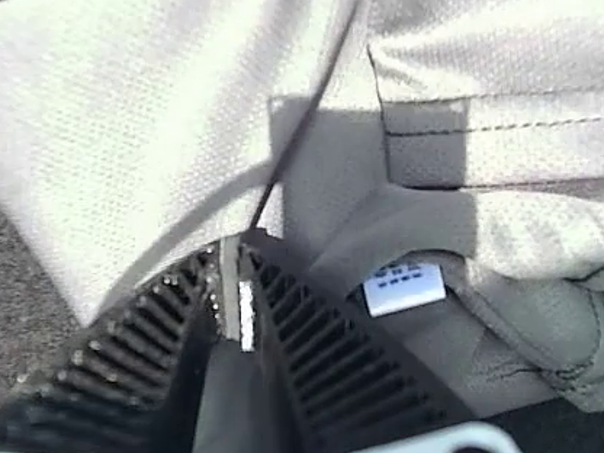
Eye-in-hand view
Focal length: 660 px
**Question:** What depth would a depth sensor at the camera report for point x=188, y=269?
A: 64 millimeters B: 240 millimeters C: 124 millimeters
**Answer:** C

**Question:** Distance between the small white label at pixel x=404, y=288 and point x=119, y=22 please
A: 211 millimeters B: 127 millimeters C: 76 millimeters D: 46 millimeters
**Answer:** C

**Question:** I'd like the distance from the camera to point x=423, y=266.
A: 270 millimeters B: 136 millimeters C: 537 millimeters
**Answer:** B

**Question:** the depth at the small white label at pixel x=404, y=288?
A: 137 millimeters B: 64 millimeters C: 94 millimeters D: 44 millimeters
**Answer:** A

**Question:** What's the z-distance of the shirt at pixel x=137, y=108 from the camera?
A: 270 millimeters B: 56 millimeters C: 123 millimeters
**Answer:** C

**Question:** Tell me the distance from the viewpoint to point x=121, y=180.
A: 321 millimeters B: 201 millimeters C: 127 millimeters
**Answer:** C

